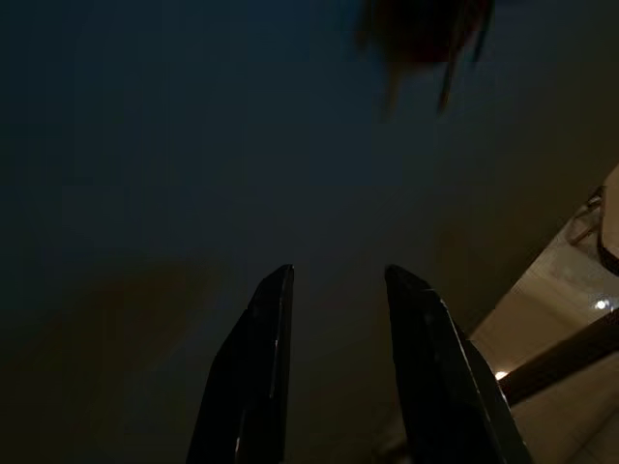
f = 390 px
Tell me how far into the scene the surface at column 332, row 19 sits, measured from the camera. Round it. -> Approx. 13 cm.
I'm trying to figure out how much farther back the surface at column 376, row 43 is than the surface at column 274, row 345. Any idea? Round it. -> Approx. 7 cm.
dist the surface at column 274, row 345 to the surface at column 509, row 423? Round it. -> Approx. 4 cm.
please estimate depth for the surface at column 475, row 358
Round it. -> Approx. 8 cm.
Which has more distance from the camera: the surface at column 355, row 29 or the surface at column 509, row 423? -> The surface at column 355, row 29.
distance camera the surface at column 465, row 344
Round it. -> Approx. 8 cm.
